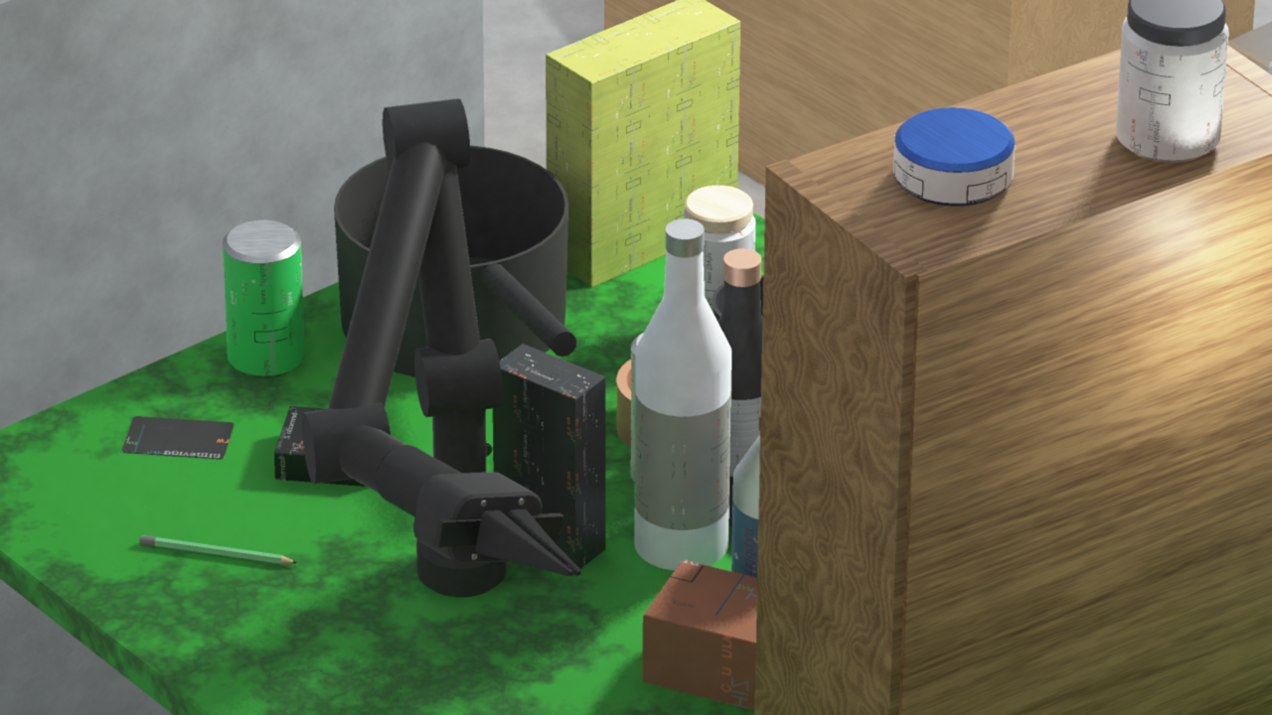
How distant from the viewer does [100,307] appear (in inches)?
189.00

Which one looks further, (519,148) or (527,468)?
(519,148)

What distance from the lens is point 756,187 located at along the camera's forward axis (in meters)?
6.372

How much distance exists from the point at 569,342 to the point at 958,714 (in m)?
0.573

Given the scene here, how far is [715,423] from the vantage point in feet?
13.756

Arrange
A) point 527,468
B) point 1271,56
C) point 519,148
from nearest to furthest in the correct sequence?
point 527,468 < point 1271,56 < point 519,148

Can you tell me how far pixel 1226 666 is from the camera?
4.028m

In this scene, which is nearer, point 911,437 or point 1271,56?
point 911,437

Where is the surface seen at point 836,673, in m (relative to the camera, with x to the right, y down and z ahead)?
(0.148, 0.233, 3.897)

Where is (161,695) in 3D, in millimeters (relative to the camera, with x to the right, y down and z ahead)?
(-372, 265, 4148)

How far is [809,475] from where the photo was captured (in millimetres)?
3841

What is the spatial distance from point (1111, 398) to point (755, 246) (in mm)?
902

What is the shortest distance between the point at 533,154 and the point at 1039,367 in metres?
2.725

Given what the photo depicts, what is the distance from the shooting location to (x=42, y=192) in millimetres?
4692

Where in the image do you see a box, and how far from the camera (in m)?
[641,130], 4.565 m

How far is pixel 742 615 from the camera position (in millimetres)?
4099

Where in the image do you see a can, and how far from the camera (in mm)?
[263, 298], 4443 mm

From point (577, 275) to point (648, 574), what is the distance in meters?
0.446

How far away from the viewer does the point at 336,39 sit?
190.99 inches
